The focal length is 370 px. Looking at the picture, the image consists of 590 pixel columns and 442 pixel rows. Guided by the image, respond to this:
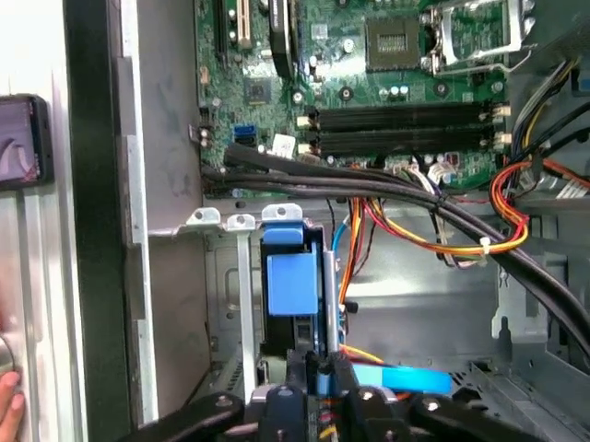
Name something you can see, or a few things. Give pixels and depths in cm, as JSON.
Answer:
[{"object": "disk", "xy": [288, 276], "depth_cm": 15.7}]

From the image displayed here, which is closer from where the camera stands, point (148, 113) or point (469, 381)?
point (148, 113)

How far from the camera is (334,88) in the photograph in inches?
11.55

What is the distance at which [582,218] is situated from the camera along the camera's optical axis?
0.21 meters

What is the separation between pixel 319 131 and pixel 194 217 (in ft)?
0.53

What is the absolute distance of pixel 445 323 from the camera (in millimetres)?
311

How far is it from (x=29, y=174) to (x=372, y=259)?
0.31m

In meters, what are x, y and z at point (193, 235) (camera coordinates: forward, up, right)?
(0.288, -0.008, -0.080)

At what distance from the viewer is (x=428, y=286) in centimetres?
31.1

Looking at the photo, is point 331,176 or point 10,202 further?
point 10,202

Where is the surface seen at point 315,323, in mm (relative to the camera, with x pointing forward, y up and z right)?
(163, -44, 9)

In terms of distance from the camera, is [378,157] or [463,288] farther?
[463,288]

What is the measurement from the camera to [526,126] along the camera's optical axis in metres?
0.28

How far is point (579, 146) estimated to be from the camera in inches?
11.54

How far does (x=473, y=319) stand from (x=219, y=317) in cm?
21.8

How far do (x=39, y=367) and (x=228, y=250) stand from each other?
210 mm

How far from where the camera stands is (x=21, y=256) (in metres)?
0.33

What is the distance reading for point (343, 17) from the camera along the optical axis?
0.29 metres
